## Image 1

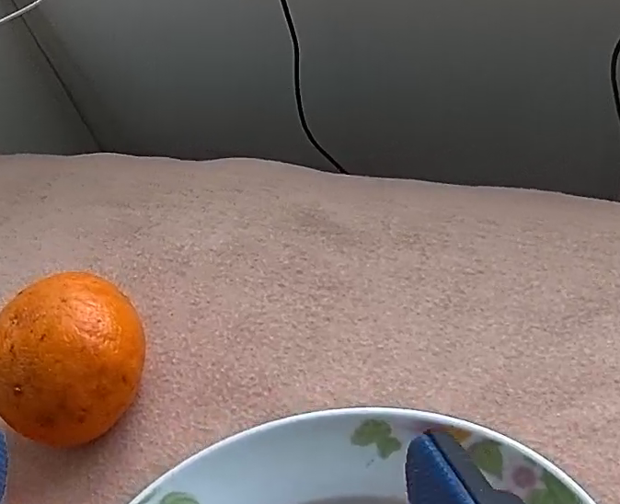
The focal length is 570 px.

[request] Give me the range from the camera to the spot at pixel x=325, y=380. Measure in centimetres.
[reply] 21.3
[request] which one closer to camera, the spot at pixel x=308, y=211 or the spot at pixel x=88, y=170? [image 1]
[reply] spot at pixel x=308, y=211
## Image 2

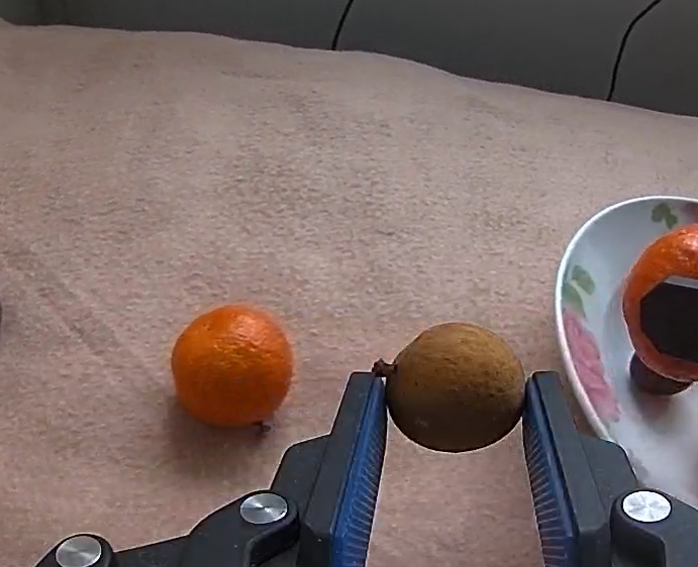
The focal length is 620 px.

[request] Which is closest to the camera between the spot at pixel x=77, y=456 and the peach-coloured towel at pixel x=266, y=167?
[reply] spot at pixel x=77, y=456
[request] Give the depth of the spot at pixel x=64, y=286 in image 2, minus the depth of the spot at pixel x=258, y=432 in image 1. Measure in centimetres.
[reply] 4.0
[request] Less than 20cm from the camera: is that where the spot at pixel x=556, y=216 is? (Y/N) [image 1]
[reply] N.
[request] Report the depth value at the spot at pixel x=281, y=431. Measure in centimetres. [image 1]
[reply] 17.1
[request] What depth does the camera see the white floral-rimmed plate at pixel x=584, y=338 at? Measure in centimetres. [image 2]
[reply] 19.5
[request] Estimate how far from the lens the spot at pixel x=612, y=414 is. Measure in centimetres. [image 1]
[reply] 17.9
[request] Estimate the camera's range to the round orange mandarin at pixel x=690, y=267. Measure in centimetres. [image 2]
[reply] 13.0
